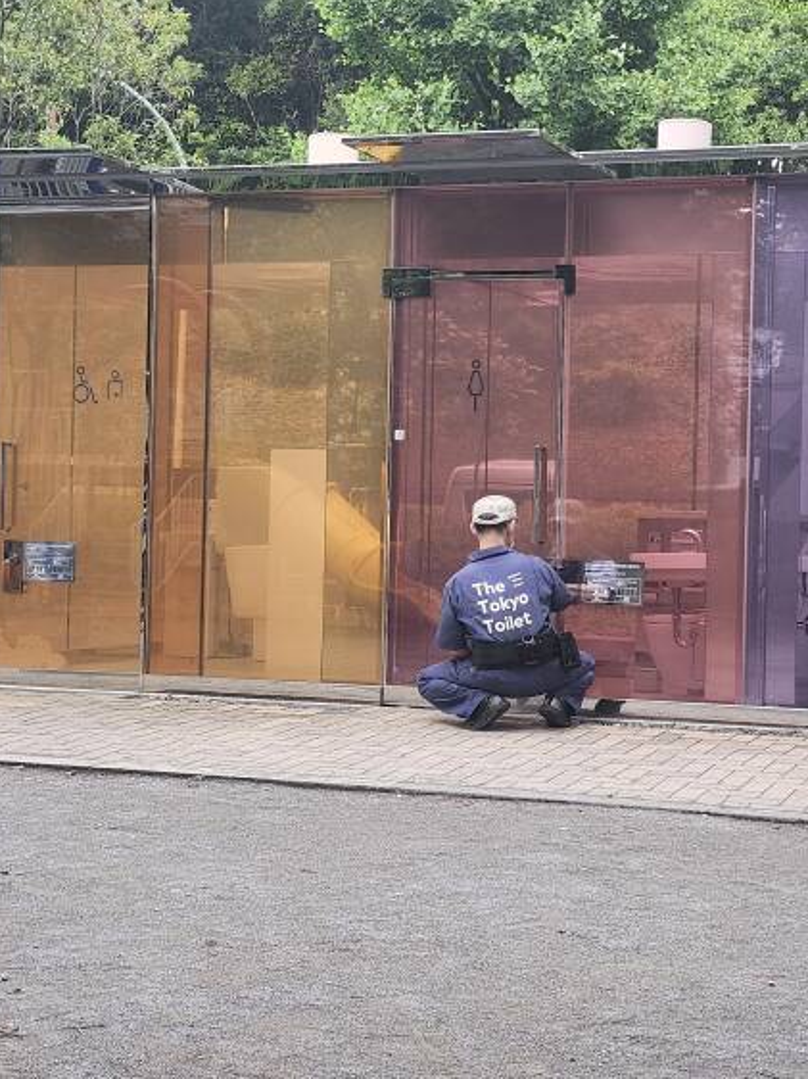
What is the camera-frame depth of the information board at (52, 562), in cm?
1508.6
